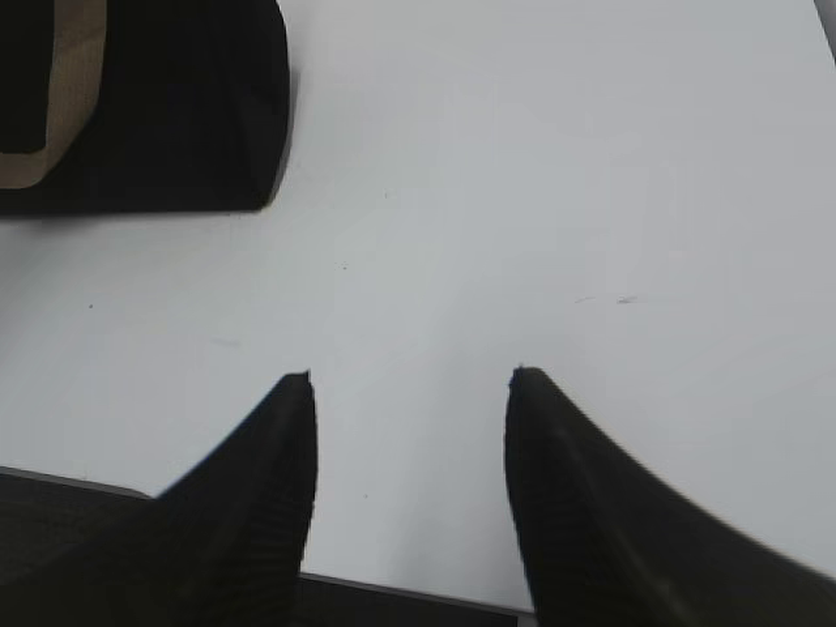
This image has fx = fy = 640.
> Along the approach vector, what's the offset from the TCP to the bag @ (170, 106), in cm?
Still 27.2 cm.
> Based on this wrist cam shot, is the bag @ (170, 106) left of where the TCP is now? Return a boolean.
true
